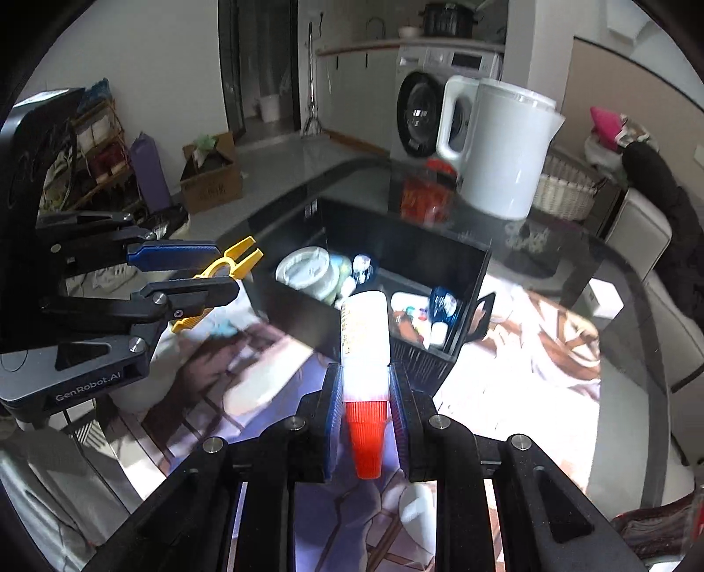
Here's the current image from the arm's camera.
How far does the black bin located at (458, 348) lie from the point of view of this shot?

approximately 143 millimetres

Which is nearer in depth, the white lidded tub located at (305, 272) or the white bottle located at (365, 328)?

the white bottle

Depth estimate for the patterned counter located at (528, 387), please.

approximately 200 millimetres

